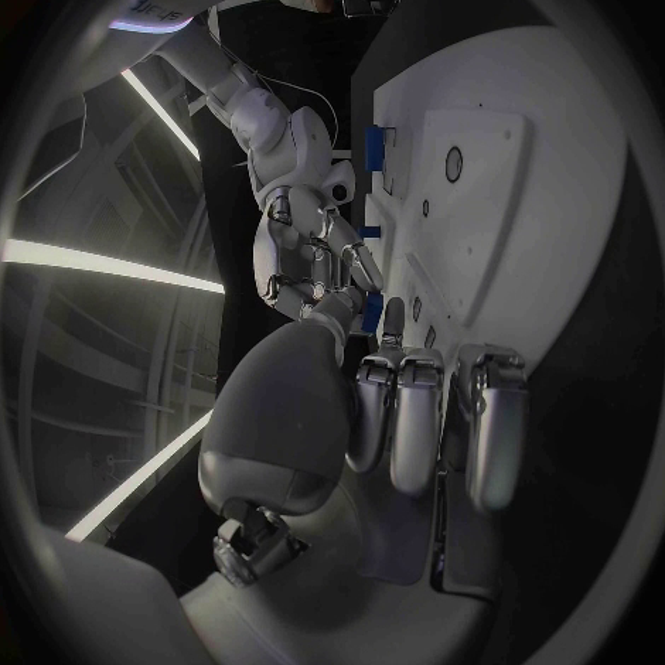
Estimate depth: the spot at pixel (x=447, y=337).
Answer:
Approximately 0.136 meters
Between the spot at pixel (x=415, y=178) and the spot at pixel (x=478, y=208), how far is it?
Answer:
Approximately 0.116 meters
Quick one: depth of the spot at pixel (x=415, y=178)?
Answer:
Approximately 0.172 meters
